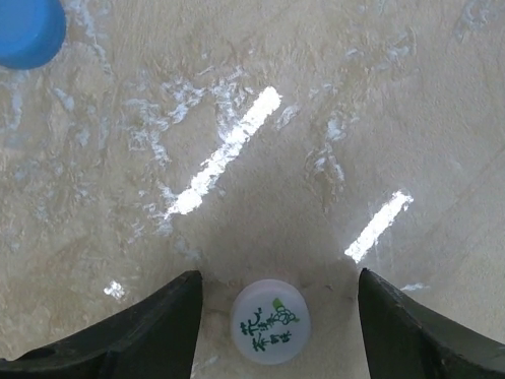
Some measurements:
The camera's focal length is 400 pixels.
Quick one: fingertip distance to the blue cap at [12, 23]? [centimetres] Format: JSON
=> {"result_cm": 12.4}
